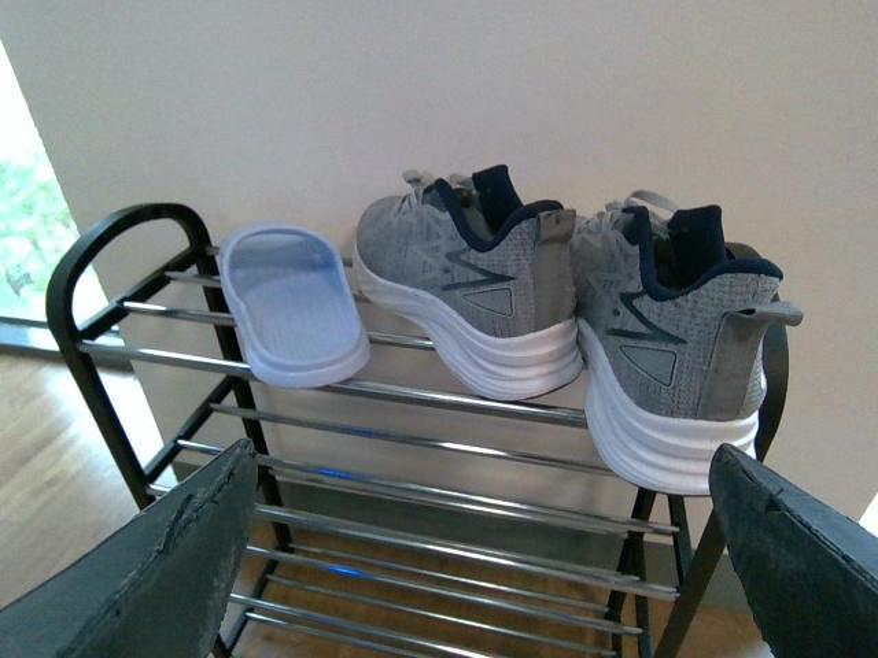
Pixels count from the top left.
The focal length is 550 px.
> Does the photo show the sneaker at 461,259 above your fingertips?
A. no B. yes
B
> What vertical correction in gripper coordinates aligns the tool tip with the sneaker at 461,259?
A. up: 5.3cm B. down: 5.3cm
B
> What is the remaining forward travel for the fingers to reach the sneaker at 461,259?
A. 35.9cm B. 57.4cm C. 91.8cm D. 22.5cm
D
